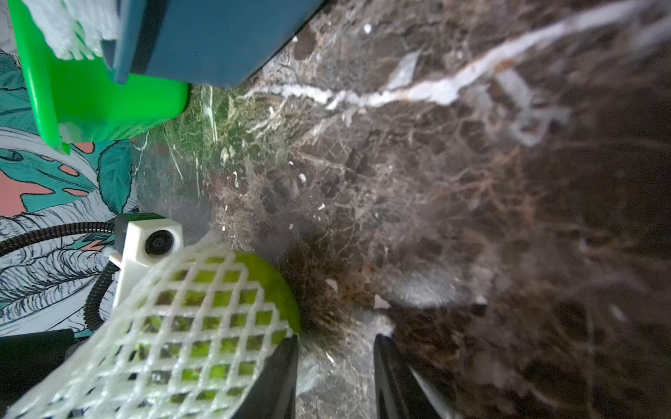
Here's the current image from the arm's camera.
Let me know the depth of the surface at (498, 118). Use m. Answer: 0.066 metres.
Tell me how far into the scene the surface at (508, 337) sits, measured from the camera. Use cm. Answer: 7.0 centimetres.
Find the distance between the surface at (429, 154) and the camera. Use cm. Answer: 8.0 centimetres.
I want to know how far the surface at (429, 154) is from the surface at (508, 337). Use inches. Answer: 2.3 inches.
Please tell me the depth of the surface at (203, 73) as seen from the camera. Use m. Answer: 0.123 metres.
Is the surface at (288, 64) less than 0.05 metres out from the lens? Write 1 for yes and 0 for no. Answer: 0
